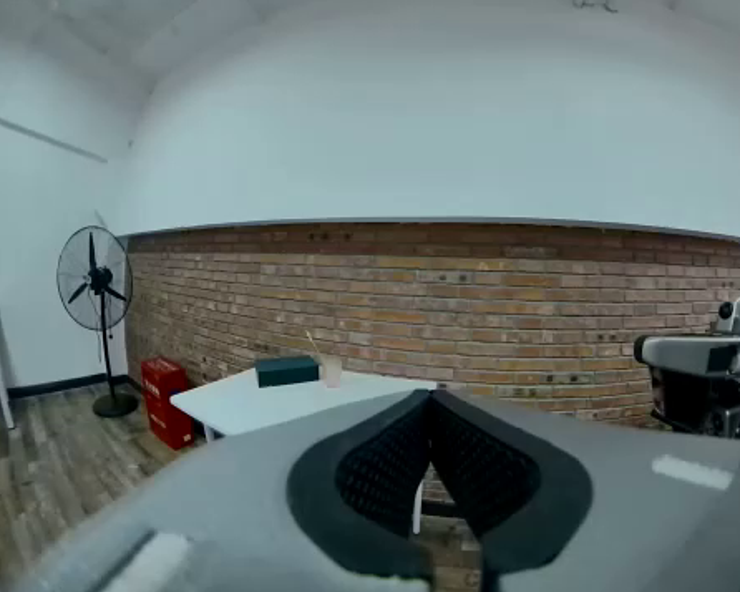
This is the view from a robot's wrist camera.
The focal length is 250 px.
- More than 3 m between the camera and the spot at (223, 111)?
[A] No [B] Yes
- [A]
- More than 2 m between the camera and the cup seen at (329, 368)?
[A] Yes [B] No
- [B]
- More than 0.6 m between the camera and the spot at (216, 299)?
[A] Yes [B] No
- [A]
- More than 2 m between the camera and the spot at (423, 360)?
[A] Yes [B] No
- [B]
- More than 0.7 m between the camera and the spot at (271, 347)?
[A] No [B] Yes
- [B]
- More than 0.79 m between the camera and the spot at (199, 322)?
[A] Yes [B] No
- [A]
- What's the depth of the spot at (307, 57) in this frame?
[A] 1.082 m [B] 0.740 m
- [A]
